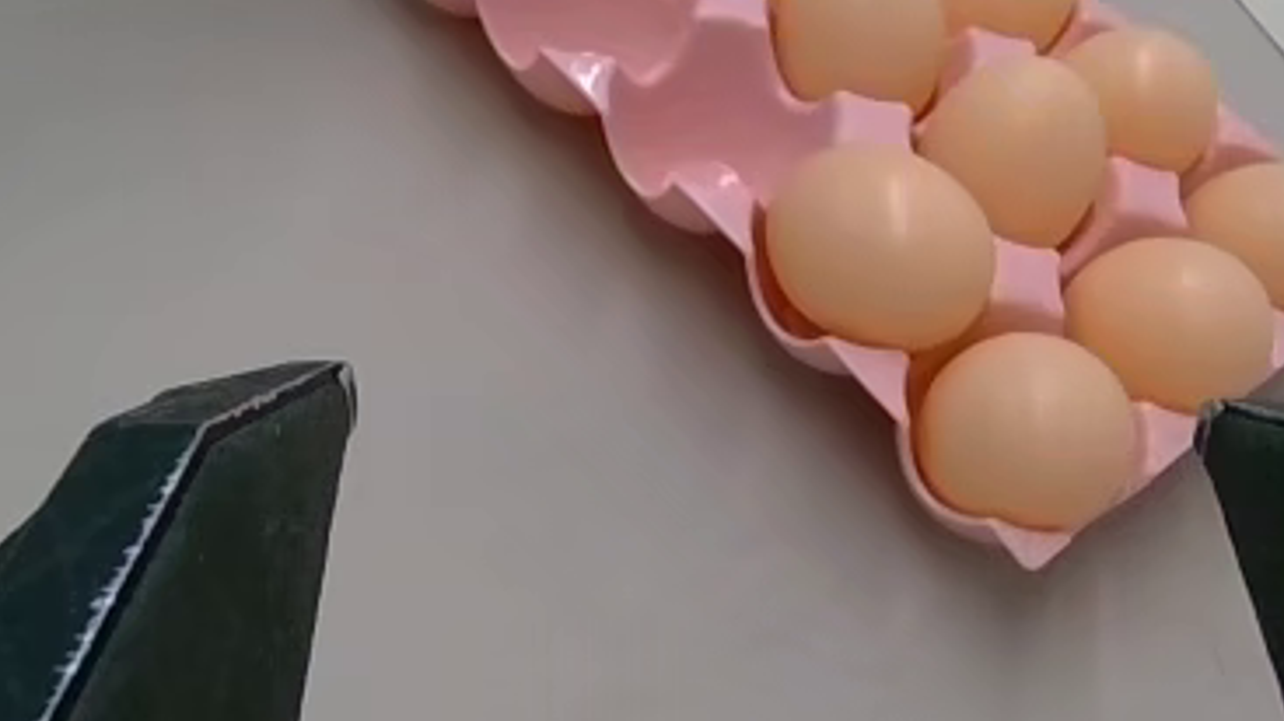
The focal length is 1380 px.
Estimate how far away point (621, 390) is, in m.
0.283
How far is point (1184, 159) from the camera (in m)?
0.321
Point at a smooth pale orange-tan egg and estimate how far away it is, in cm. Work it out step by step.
Pixel: (883, 250)
Endpoints: (767, 248), (991, 248)
Size in pixels = 991 - 767 = 224 px
Physical size ≈ 4.5 cm
Depth = focal length · physical size / size in pixels = 1380 · 4.5 / 224 = 27.7 cm
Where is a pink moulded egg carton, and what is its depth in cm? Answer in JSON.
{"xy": [586, 26], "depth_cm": 32.7}
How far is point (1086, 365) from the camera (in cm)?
25.8
